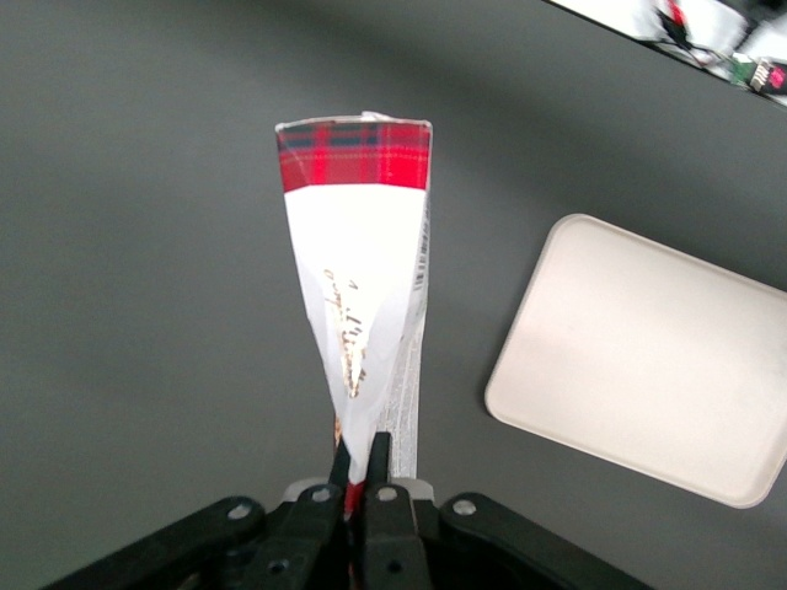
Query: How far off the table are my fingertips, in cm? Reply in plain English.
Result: I'd estimate 41.1 cm.
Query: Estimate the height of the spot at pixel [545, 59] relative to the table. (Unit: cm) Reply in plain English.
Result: Its height is 0.0 cm.
